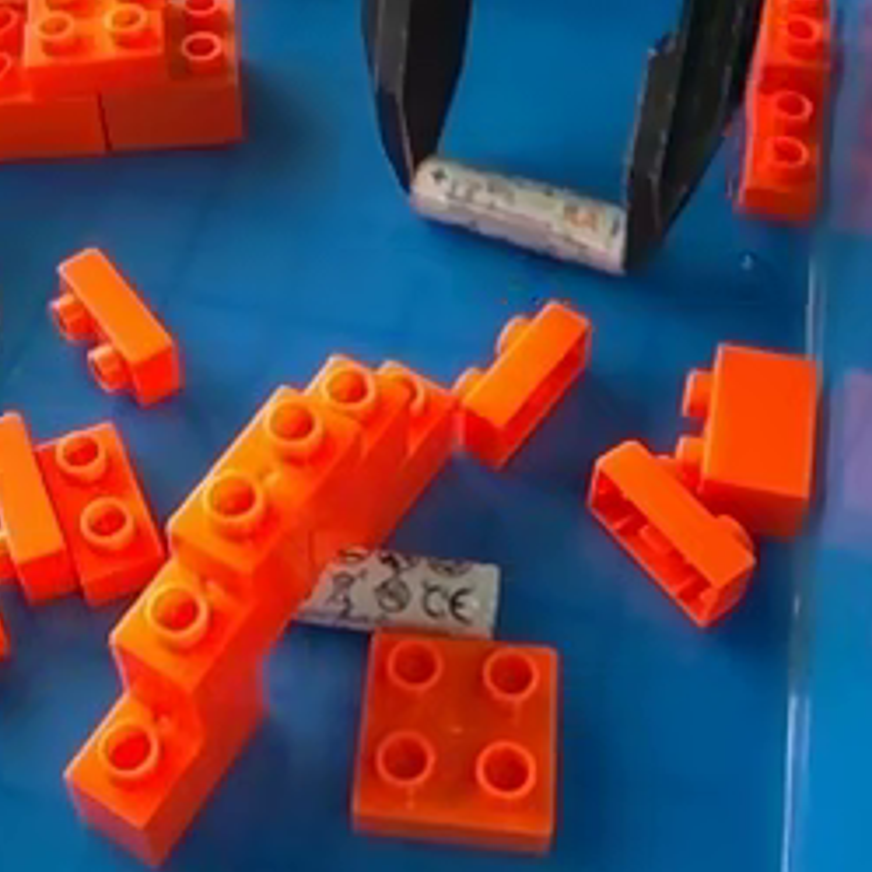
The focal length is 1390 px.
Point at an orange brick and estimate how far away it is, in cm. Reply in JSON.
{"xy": [460, 712], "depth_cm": 21.5}
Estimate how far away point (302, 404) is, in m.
0.209
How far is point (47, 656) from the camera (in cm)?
23.3
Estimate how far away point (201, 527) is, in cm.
20.1
